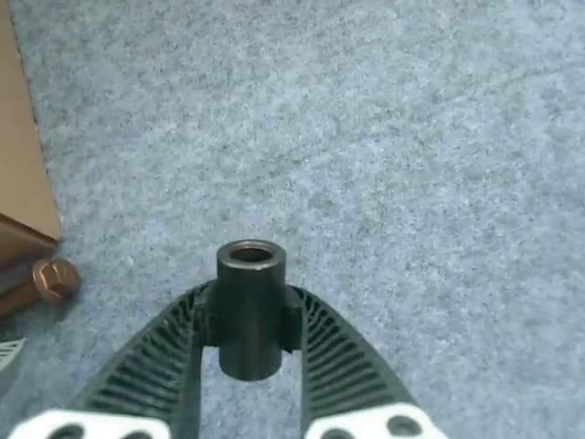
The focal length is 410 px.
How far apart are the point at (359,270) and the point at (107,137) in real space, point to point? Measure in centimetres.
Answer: They're about 14.1 cm apart.
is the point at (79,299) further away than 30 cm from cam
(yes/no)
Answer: no
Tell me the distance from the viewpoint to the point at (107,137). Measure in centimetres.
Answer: Approximately 20.7 cm.
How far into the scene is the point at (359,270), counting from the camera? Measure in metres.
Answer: It's roughly 0.168 m from the lens.
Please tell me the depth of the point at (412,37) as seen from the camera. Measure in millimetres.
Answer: It's roughly 204 mm from the lens.
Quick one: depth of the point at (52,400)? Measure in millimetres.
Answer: I'd say 167 mm.
